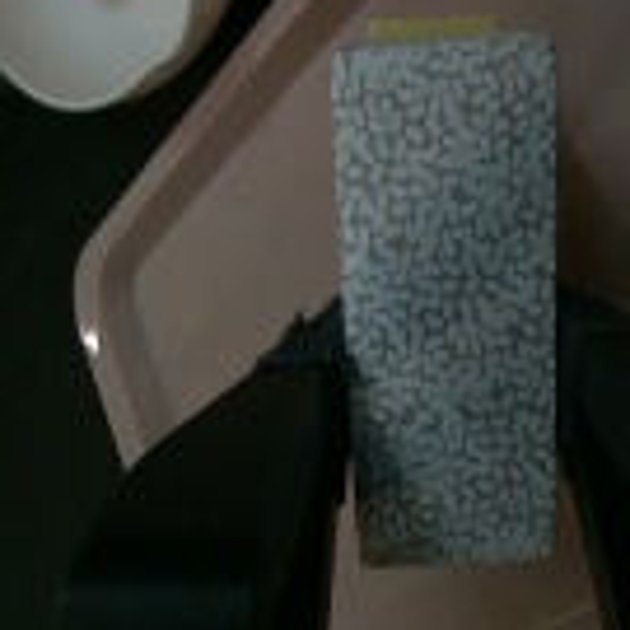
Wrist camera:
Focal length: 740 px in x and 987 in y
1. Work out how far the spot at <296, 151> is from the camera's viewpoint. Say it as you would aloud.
two hundred millimetres
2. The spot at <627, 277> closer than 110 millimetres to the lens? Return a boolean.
false
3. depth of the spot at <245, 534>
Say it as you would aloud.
seventy-eight millimetres
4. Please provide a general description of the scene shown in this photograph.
A rectangular block with a pale, mottled surface is positioned between two dark gripper fingers above a pinkish-beige tray. A white, rounded object is partly visible in the upper left corner, against a very dark background. The lighting is dim.
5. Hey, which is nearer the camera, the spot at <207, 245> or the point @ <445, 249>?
the point @ <445, 249>
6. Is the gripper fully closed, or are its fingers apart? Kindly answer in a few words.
Apart, around an object.
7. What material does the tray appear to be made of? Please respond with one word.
Plastic
